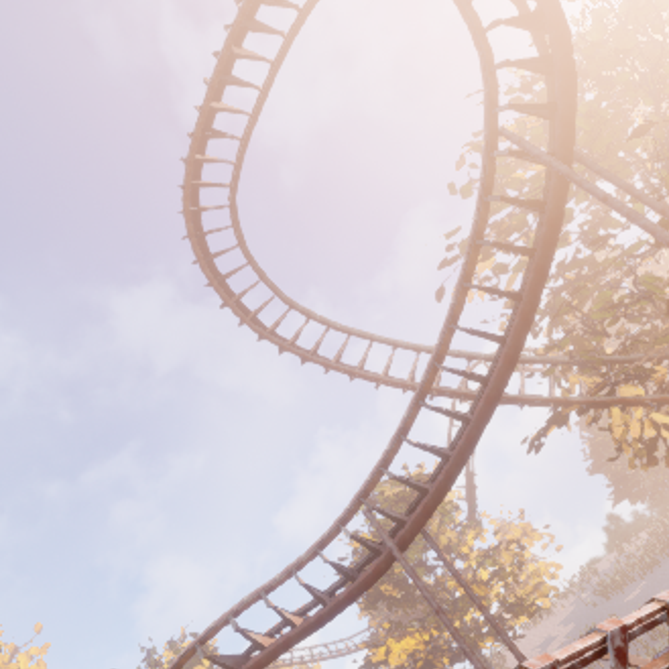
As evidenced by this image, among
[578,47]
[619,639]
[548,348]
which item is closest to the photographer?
[619,639]

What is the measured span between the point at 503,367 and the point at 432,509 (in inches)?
132

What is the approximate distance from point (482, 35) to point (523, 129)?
820cm

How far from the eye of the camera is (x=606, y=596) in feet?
178

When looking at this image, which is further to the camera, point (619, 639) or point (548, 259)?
point (548, 259)

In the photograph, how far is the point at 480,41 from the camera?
531 inches

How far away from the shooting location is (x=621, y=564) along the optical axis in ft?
209

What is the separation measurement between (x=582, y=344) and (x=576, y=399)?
17.5 feet

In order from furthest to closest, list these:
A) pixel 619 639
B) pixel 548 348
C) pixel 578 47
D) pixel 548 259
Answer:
pixel 578 47
pixel 548 348
pixel 548 259
pixel 619 639

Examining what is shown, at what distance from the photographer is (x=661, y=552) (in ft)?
190

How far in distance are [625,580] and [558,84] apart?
5438 cm

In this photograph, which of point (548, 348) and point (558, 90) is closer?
point (558, 90)

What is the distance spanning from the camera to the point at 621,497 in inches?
2405

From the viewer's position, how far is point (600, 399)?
2008cm

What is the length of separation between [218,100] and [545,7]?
11474 mm

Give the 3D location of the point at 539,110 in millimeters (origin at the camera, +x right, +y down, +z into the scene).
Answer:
(3701, -3999, 13441)

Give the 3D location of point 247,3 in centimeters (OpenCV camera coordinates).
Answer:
(-251, -868, 1879)

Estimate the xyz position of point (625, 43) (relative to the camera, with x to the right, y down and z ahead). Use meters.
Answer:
(8.70, -8.62, 22.81)

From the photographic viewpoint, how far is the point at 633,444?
23.9 meters

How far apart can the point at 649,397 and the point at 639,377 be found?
686mm

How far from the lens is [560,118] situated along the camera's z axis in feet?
44.1

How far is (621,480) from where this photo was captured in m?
57.2
